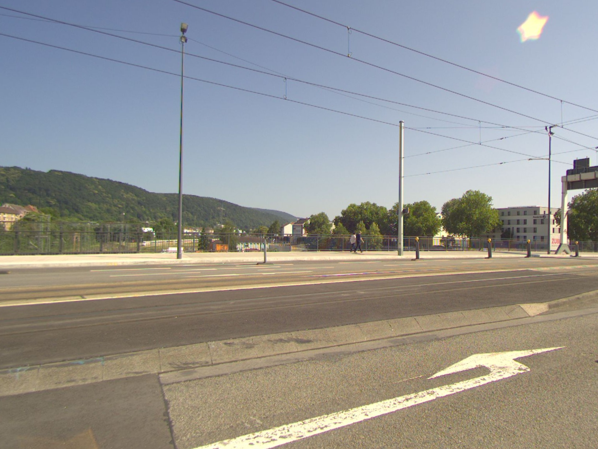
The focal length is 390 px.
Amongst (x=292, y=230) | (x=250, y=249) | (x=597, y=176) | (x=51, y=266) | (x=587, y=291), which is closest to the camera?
(x=587, y=291)

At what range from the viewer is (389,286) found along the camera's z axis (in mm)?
8705

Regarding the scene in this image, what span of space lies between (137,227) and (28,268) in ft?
30.1

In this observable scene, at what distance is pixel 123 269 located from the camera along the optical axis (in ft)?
50.2

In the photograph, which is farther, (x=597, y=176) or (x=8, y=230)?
(x=597, y=176)

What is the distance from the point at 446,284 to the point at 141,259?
53.4 feet

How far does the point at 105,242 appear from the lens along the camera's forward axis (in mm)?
24501

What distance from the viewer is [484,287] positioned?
28.0ft

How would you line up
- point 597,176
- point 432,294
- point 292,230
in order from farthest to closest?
1. point 597,176
2. point 292,230
3. point 432,294

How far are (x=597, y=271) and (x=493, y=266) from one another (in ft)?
10.9

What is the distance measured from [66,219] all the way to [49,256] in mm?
4069

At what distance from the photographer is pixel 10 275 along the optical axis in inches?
514

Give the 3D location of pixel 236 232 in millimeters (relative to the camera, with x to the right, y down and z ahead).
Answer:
(-4401, 573, 27826)

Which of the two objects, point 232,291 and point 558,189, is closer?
point 232,291

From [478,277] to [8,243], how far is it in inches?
952

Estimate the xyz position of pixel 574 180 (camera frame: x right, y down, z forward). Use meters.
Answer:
(27.77, -4.22, 36.80)

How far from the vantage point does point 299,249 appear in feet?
92.7

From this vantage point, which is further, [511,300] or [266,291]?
[266,291]

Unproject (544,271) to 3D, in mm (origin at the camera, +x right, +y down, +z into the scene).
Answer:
(8259, 1514, 12382)

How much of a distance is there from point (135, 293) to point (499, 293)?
7.10 meters

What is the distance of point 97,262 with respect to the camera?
19.5 m

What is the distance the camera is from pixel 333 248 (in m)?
30.6

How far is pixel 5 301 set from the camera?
6.94 m
